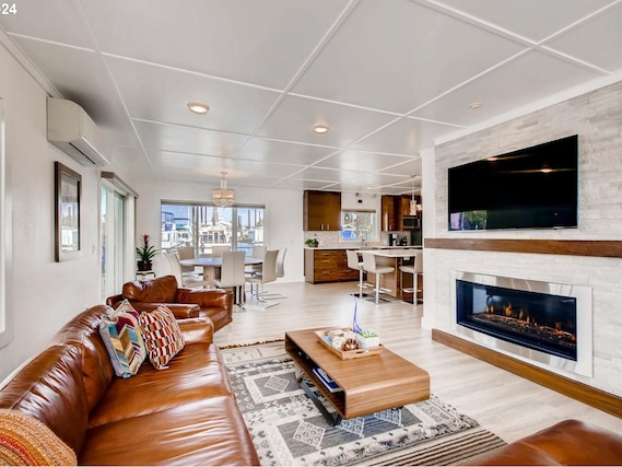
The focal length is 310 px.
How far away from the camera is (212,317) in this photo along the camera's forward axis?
3.38 m

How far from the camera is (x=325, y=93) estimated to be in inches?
99.6

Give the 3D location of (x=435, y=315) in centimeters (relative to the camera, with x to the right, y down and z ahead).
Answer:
(156, 102, 384)

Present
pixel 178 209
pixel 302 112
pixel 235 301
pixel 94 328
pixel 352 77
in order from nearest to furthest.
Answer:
pixel 94 328
pixel 352 77
pixel 302 112
pixel 235 301
pixel 178 209

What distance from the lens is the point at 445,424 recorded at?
2049 millimetres

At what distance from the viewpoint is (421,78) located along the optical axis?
7.39 ft

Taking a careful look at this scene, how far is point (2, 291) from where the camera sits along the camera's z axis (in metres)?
1.87

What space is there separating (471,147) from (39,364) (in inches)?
151

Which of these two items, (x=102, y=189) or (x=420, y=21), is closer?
(x=420, y=21)

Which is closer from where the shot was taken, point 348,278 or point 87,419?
point 87,419

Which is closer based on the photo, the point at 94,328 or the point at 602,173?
the point at 94,328

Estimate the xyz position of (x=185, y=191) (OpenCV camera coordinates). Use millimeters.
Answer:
(-2887, -958, 7205)

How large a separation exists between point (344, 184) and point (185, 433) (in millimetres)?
6255

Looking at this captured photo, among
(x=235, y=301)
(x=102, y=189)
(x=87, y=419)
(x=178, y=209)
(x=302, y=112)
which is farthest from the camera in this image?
(x=178, y=209)

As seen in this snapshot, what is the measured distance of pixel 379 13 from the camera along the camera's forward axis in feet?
5.27

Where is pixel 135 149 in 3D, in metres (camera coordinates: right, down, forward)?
(-2.39, -1.15, 4.27)

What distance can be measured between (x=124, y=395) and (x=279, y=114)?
2.49 meters

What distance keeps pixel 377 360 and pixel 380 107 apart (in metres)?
2.14

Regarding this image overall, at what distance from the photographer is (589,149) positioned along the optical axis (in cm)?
236

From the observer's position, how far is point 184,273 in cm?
557

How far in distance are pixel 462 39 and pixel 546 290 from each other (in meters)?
2.14

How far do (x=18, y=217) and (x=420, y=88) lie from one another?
117 inches

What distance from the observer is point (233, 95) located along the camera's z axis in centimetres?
258
